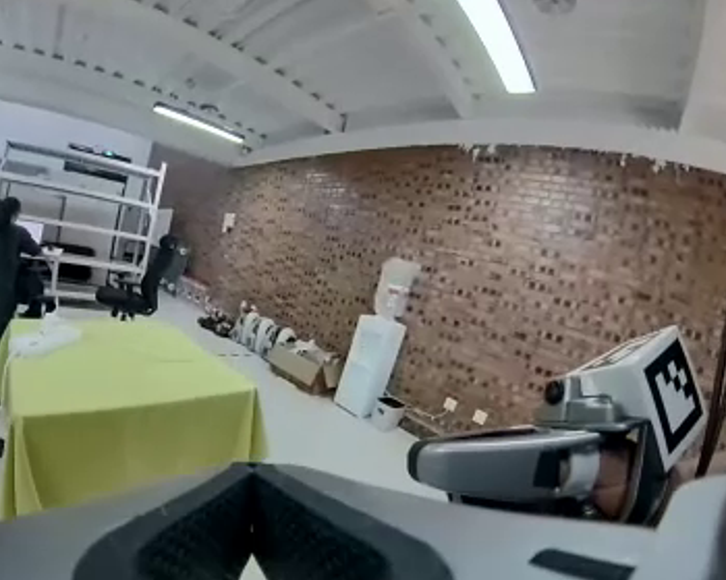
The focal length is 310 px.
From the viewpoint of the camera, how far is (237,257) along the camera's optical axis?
13.970ft

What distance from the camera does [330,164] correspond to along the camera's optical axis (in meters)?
3.51

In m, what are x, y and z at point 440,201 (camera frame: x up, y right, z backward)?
(0.739, 0.673, -2.768)

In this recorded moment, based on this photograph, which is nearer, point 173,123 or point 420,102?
point 420,102

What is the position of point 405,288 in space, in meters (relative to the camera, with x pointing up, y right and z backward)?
(0.009, 0.344, -2.655)

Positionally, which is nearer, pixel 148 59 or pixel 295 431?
pixel 295 431

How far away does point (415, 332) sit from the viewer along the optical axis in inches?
108.03

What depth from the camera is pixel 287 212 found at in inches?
150.21

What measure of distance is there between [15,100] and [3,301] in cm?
350.0

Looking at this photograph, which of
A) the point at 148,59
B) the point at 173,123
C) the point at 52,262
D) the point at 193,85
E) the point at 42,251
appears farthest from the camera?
the point at 173,123

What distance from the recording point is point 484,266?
99.26 inches

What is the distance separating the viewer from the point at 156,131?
134.32 inches

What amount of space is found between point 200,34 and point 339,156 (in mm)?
1869

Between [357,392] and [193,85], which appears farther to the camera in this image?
[193,85]

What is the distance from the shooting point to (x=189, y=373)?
733 millimetres

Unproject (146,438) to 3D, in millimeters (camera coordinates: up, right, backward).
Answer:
(-332, -455, -525)

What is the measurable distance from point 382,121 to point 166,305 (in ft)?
12.28

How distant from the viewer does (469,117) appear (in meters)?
2.69

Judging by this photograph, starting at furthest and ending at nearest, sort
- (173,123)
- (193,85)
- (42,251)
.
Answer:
(173,123) → (193,85) → (42,251)

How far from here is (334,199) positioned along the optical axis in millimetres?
3409

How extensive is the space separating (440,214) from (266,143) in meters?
2.90

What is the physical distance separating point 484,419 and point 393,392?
0.78m

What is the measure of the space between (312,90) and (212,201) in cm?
281.7
